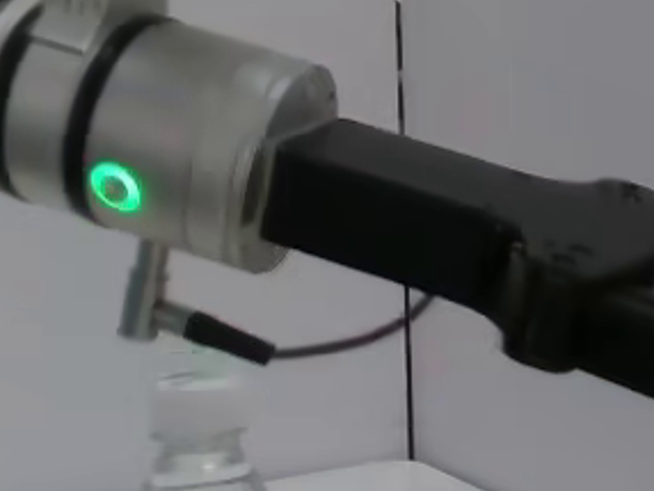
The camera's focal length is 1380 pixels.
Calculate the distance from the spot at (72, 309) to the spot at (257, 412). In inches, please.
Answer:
5.9 in.
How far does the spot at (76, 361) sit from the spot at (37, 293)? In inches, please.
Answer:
2.1 in.
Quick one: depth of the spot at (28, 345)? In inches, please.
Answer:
36.0 in.
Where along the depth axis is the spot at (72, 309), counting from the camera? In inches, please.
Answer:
36.3 in.
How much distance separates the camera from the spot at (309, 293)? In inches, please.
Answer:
38.9 in.
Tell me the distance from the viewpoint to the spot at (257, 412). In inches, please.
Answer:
38.7 in.
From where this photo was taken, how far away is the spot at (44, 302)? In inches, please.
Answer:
36.0 in.
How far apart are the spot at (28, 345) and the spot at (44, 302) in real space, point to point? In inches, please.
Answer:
1.1 in.
